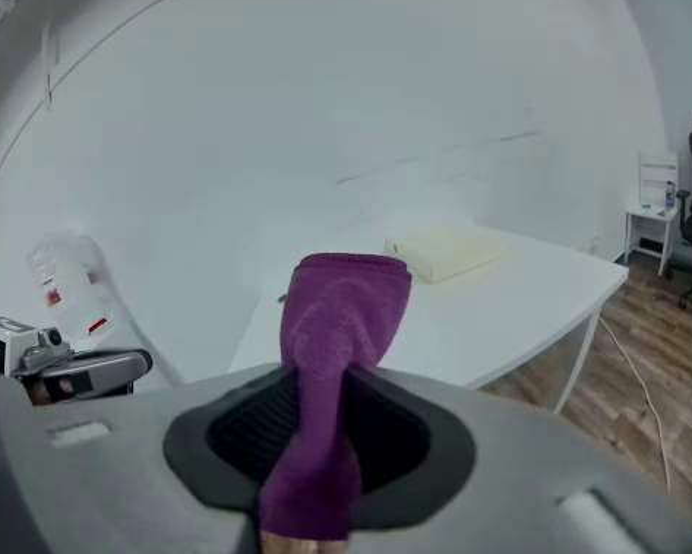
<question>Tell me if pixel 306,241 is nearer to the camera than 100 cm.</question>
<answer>yes</answer>
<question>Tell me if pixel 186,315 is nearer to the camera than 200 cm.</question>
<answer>yes</answer>
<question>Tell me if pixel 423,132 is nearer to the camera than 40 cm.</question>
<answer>no</answer>
